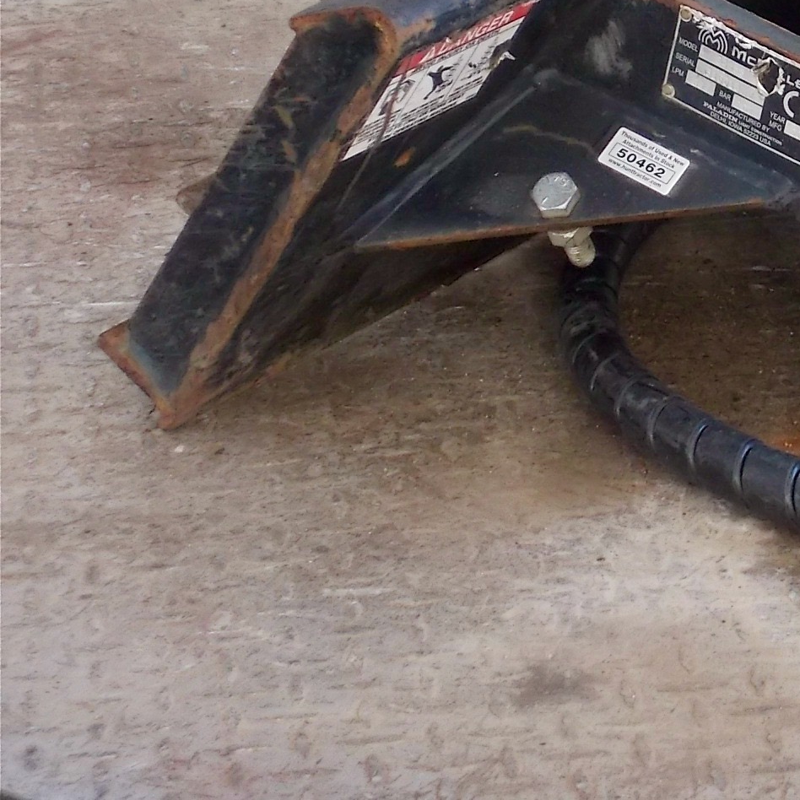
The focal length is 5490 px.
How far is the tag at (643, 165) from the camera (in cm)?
248.7
